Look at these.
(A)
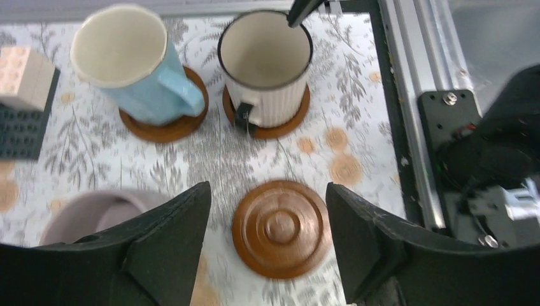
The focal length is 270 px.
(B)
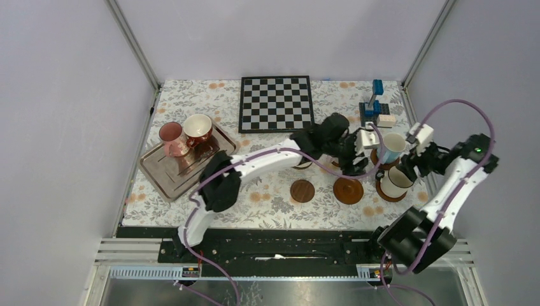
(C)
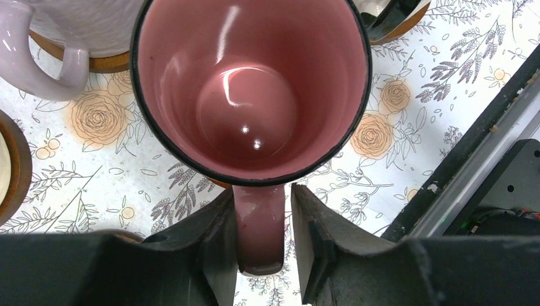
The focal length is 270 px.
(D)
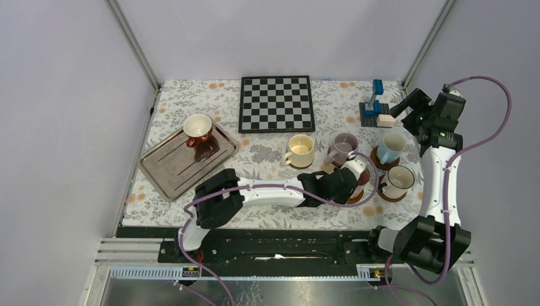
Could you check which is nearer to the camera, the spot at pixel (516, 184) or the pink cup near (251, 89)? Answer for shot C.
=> the pink cup near (251, 89)
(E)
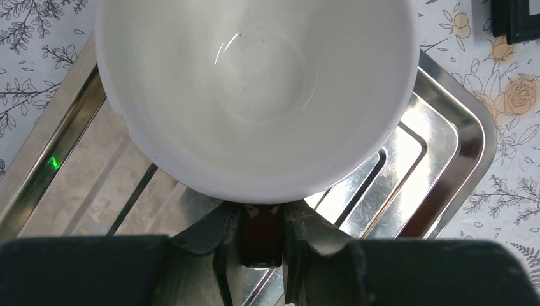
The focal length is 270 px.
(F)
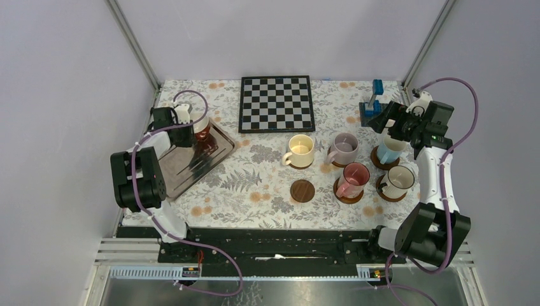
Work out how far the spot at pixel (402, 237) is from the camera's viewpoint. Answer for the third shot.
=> 24.9 cm
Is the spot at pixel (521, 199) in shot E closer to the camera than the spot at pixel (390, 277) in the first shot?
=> no
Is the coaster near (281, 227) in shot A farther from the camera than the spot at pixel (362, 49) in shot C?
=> yes
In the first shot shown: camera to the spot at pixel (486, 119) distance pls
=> 22.9 cm
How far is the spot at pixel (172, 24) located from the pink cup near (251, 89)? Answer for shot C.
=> 4.9 cm
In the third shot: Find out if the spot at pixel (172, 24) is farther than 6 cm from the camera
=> yes
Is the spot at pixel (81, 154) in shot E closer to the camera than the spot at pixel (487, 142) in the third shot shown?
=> yes
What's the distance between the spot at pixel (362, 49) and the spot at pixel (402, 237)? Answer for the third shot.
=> 20.7 cm
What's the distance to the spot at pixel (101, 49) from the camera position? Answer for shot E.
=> 9.9 cm
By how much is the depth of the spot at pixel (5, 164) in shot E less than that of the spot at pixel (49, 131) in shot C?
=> 4.0 cm
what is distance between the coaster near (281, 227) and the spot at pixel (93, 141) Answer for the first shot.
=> 25.3 cm
